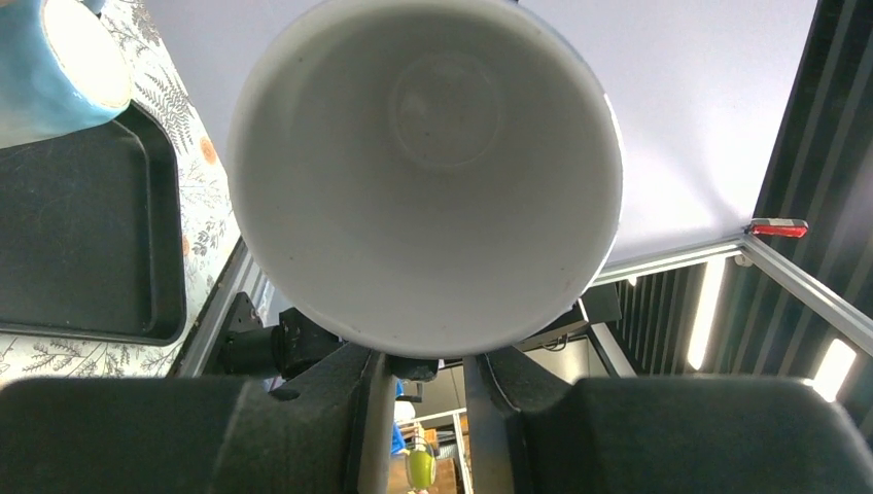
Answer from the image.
Query: lateral offset of the black tray at (92, 275) from the gripper fingers, in cm? Count left as positive.
Result: 28.5
Query: would 10 cm of forward travel leave the gripper short of the light blue mug at (65, 76)
Result: yep
Query: How far does the light blue mug at (65, 76) sit to either side of the jaws, in cm? Count left as positive.
Result: 22.1
Query: How far is the black tray at (92, 275) from where the picture was taken, in cm?
Result: 36.3
